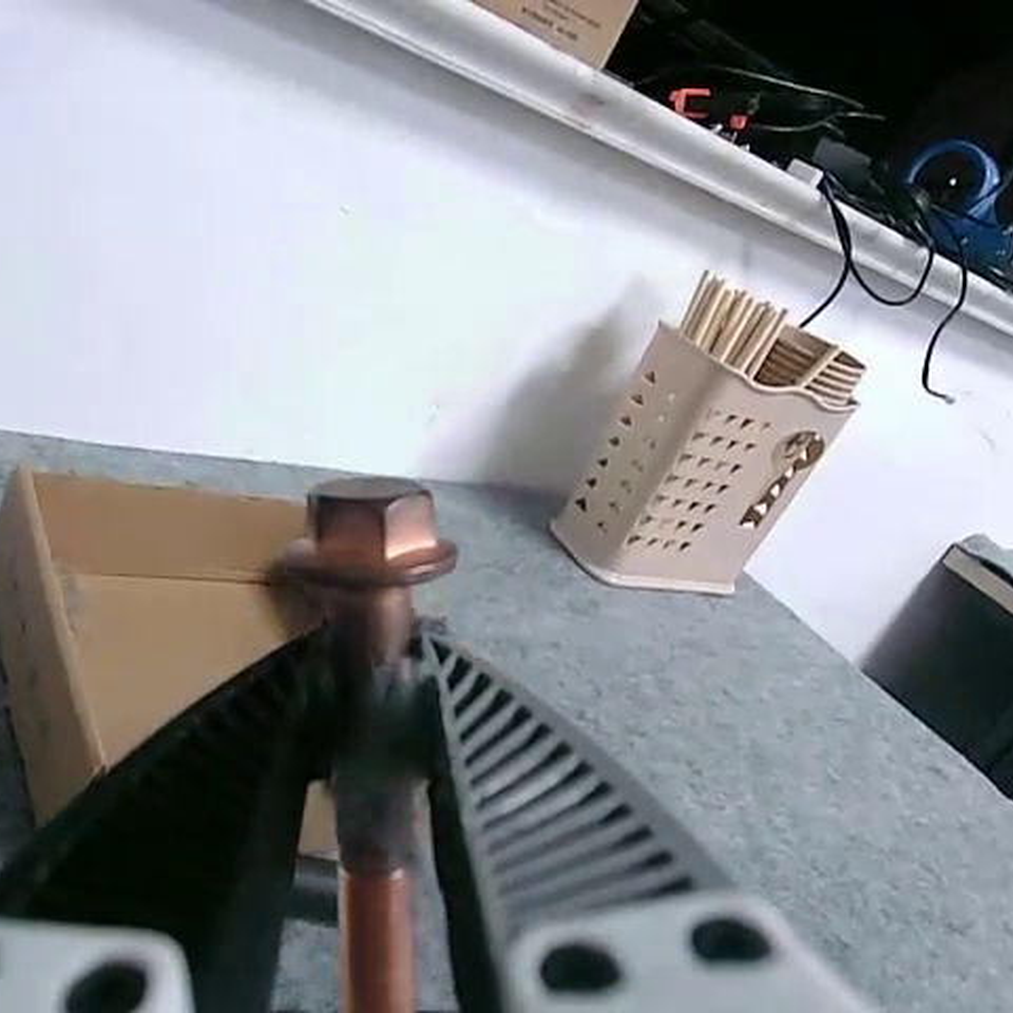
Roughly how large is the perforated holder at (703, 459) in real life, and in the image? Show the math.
Real size ≈ 15.2 cm
Edge pixels: (638, 585), (750, 380)
Size in the image = √((750 − 638)² + (585 − 380)²) = 234 px
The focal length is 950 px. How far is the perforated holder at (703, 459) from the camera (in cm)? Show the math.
Depth = focal length × real size / size in the image = 950 × 15.2 / 234 = 61.7 cm
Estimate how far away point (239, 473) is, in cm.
54.8
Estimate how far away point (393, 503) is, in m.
0.107
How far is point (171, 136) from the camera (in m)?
0.438
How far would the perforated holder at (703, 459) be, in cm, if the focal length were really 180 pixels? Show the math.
Depth = focal length × real size / size in the image = 180 × 15.2 / 234 = 11.7 cm
